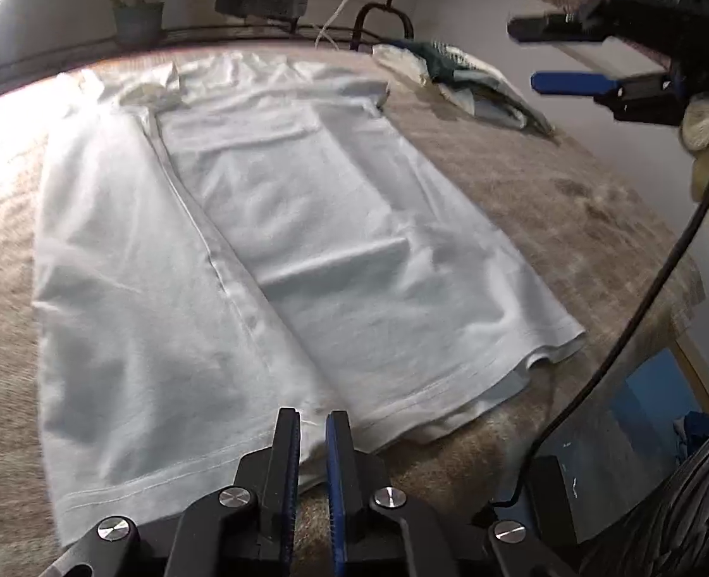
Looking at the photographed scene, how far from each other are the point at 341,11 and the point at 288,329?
1.71m

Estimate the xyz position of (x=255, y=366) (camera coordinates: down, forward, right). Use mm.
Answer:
(32, 157, -41)

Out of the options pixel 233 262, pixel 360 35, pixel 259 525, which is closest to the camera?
pixel 259 525

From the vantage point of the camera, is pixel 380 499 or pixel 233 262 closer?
pixel 380 499

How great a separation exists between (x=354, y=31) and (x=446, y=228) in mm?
1388

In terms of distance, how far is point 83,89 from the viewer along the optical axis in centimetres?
34.7

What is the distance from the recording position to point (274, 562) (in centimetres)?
5.9

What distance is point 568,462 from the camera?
513mm

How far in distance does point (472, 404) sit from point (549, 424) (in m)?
0.05

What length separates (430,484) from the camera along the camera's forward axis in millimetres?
143

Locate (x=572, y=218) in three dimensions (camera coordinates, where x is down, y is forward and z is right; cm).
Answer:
(-7.7, 36.1, 23.0)

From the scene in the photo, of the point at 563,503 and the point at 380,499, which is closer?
the point at 380,499

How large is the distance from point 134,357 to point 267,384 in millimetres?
61

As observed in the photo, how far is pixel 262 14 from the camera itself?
2.532ft

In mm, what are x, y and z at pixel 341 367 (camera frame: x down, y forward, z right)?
(35, 171, -6)

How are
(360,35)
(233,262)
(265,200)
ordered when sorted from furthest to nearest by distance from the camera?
1. (360,35)
2. (265,200)
3. (233,262)

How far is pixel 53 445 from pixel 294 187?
208 millimetres

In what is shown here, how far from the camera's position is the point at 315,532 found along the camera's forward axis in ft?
0.40

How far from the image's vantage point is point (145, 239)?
194mm

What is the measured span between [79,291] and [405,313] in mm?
171

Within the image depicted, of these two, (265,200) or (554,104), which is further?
(554,104)

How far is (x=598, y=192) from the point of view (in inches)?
18.48

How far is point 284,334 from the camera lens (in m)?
0.17
